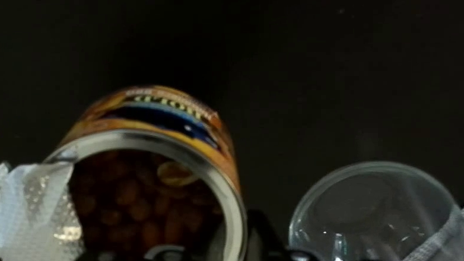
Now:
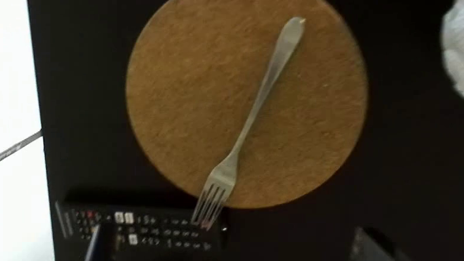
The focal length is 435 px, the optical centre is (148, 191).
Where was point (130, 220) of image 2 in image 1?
out of view
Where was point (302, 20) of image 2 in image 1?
out of view
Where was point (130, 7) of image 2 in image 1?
out of view
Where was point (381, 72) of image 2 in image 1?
out of view
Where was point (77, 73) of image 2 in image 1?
out of view
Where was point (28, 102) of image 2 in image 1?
out of view
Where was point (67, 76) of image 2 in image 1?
out of view
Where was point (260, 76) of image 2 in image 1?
out of view
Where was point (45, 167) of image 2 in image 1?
out of view
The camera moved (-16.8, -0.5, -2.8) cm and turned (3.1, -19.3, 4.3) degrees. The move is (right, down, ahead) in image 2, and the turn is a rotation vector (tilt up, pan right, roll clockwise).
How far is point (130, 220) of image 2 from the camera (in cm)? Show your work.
In image 1: out of view, so can't triangulate
Depth ≈ 40.5 cm
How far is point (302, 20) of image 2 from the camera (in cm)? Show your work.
In image 1: out of view, so can't triangulate
Depth ≈ 28.7 cm
